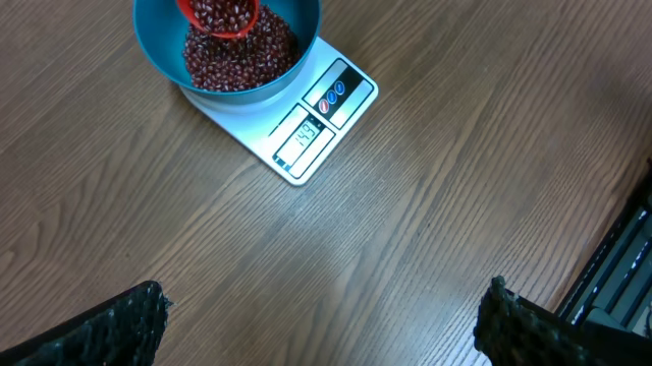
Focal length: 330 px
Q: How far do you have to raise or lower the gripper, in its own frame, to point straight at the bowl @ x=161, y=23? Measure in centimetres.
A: 7.2 cm up
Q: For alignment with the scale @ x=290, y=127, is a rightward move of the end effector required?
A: No
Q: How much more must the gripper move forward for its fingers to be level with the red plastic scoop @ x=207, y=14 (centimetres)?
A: 23.1 cm
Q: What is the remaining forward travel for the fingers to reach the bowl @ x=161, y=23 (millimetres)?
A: 285 mm
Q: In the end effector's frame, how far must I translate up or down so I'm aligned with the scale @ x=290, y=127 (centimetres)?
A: 3.2 cm down
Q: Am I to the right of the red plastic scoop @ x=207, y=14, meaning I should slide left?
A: Yes
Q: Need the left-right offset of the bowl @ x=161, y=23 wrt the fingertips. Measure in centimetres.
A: 16.1 cm to the left
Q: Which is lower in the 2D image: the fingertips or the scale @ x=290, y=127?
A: The fingertips
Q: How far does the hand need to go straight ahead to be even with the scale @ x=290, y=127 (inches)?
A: 11.2 in
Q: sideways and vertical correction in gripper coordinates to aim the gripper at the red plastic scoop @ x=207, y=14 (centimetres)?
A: 9.7 cm to the left, 7.9 cm up
